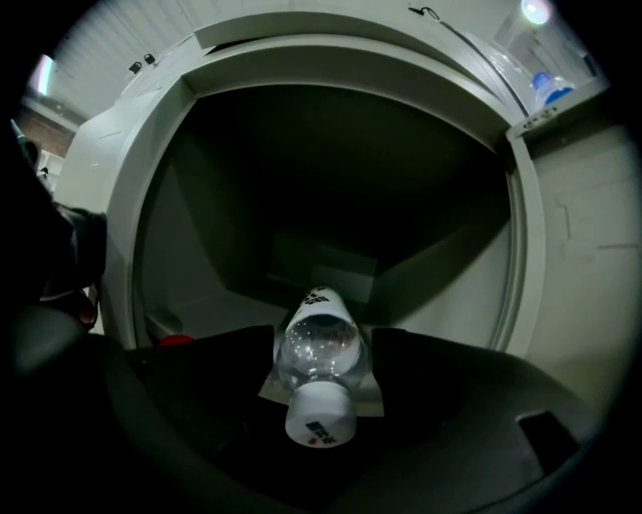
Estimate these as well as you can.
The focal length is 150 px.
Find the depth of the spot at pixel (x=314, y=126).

Roughly 13.2 centimeters from the viewpoint.

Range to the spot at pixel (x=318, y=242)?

Depth: 44.6 centimeters.

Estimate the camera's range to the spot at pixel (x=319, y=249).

About 44.6 centimeters.

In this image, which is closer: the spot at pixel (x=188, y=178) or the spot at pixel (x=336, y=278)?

Should be the spot at pixel (x=188, y=178).

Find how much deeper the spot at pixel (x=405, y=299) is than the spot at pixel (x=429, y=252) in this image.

Around 3.8 centimeters, I think.

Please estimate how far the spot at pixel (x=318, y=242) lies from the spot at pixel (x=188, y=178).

About 35.7 centimeters.

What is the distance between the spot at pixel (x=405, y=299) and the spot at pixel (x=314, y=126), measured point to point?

About 28.2 centimeters.

